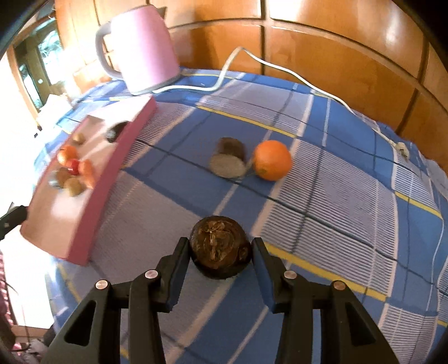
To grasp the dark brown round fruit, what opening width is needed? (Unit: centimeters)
Around 3.8 centimeters, I'd say.
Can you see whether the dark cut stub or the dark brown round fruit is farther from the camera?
The dark cut stub, by depth.
